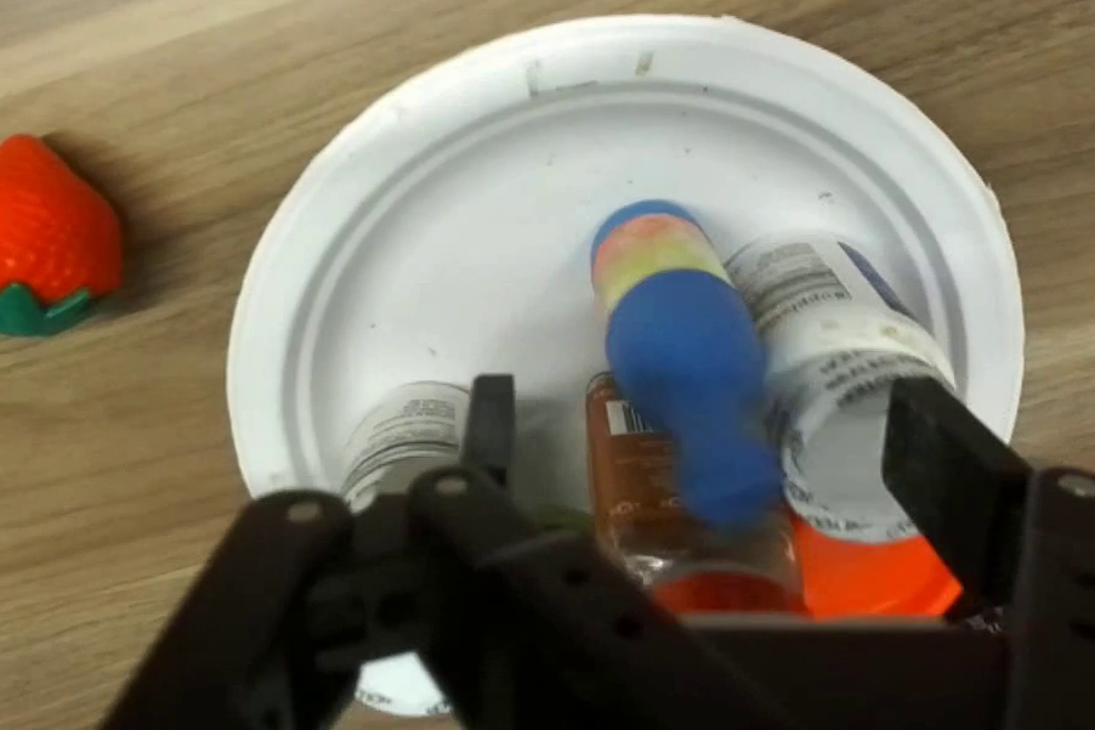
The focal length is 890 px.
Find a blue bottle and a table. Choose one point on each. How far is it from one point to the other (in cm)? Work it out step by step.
Blue bottle: at (682, 335), depth ≈ 17.9 cm
Table: at (38, 487), depth ≈ 27.7 cm
Gap across the image ≈ 19.2 cm
Depth gap = 27.7 − 17.9 = 9.8 cm
Straight-line distance = √(gap across the image² + depth gap²) = √(19.2² + 9.8²) = 21.6 cm
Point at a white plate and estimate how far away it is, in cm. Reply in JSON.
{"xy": [477, 232], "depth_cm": 24.3}
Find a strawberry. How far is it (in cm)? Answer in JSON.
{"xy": [20, 226], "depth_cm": 20.5}
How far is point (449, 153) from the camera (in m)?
0.222
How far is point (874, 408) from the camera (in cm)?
17.7
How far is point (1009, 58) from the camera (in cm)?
22.9
